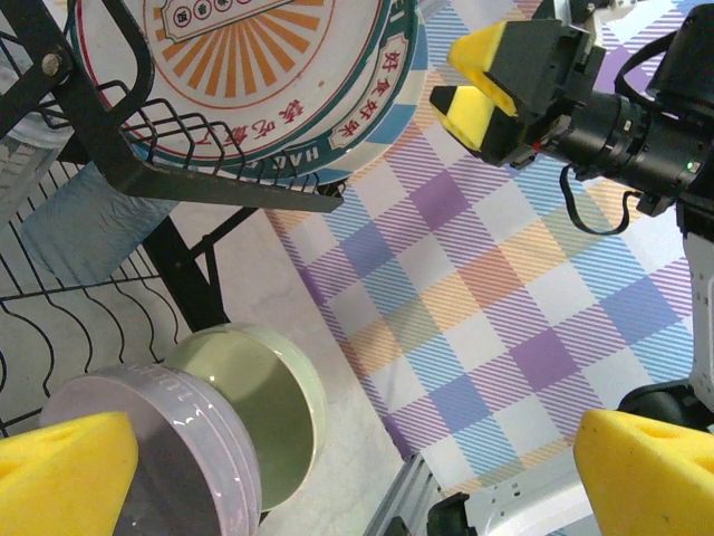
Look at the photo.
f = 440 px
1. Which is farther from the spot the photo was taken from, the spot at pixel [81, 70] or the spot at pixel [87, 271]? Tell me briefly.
The spot at pixel [87, 271] is further away.
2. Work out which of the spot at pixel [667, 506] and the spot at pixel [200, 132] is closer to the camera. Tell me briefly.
The spot at pixel [667, 506] is nearer the lens.
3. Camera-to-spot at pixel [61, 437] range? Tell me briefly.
I'd estimate 78 mm.
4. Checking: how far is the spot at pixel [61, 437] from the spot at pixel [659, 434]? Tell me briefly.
About 107 mm apart.
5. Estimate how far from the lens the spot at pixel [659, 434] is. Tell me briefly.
Estimated at 77 mm.
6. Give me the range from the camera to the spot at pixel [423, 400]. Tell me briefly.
About 860 mm.
